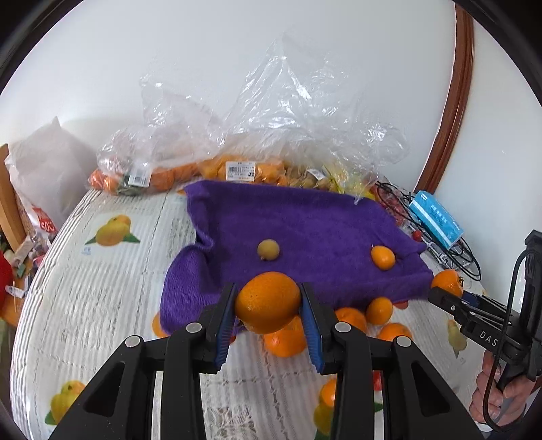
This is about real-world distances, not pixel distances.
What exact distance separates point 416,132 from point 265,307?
2.347ft

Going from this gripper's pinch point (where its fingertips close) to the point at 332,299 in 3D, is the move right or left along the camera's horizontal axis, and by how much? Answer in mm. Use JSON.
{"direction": "right", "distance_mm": 65}

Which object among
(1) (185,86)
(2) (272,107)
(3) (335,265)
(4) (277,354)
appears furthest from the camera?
(1) (185,86)

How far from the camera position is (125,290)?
180mm

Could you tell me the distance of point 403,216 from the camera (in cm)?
37.2

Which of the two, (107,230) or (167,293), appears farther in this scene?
(107,230)

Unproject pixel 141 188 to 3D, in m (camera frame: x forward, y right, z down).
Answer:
(0.289, -0.205, -0.075)

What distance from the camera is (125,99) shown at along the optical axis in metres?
0.307

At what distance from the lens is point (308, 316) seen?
90 mm

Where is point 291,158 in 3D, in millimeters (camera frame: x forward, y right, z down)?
(377, 46, -146)

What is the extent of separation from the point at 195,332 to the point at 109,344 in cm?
14.9

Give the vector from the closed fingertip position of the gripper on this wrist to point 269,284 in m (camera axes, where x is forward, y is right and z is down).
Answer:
(-0.028, 0.001, -0.010)

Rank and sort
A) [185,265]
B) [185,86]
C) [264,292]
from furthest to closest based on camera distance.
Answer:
[185,86], [185,265], [264,292]

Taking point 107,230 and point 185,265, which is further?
point 107,230

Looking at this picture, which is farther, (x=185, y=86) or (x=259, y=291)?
(x=185, y=86)

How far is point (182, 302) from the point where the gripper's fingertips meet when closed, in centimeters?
7.9

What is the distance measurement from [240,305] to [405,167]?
72.0 cm

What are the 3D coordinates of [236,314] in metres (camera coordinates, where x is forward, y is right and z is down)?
(0.101, -0.016, 0.041)

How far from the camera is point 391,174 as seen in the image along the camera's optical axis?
1.903 feet

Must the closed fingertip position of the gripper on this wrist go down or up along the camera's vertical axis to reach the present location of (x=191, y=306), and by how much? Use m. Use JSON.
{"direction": "down", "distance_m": 0.024}

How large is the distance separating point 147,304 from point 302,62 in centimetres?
42.8

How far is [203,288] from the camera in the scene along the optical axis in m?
0.167

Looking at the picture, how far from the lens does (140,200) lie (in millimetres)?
298

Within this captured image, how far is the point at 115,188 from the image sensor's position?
0.921ft

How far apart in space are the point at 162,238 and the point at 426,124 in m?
0.787

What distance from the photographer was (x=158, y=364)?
0.197ft

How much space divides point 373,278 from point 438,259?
0.230 m
